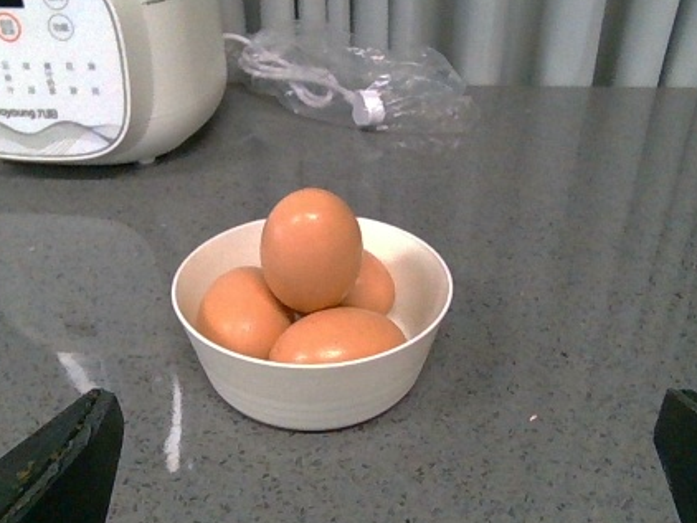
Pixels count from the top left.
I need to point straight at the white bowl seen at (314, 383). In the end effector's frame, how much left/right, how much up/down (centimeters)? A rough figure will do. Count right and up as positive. (-1, -9)
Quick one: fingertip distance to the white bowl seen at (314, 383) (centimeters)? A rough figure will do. 14
